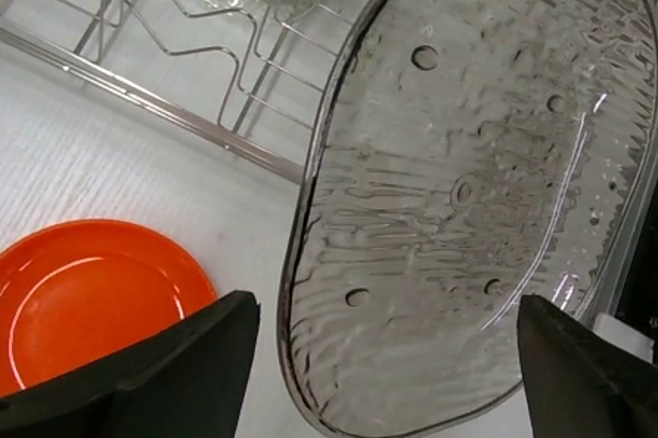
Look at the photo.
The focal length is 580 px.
Operator: Which horizontal side of the orange plate at (77, 291) does the robot's hand occupy in the photo?
Robot: Right
Operator: fingertips past the orange plate at (77, 291) after moving the gripper 0.23 m forward? (yes/no)
Robot: Yes
